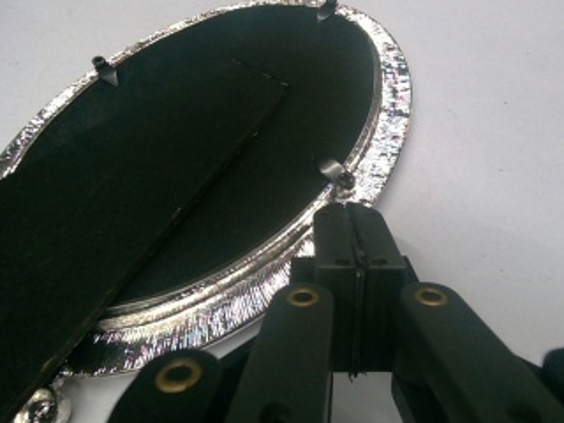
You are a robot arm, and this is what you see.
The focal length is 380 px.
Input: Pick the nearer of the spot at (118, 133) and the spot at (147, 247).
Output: The spot at (147, 247).
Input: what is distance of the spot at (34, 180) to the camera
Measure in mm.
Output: About 117 millimetres.
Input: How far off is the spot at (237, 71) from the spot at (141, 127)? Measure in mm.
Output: About 42 millimetres.
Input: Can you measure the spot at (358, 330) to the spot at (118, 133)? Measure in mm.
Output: About 99 millimetres.
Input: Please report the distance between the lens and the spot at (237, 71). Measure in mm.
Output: About 146 millimetres.
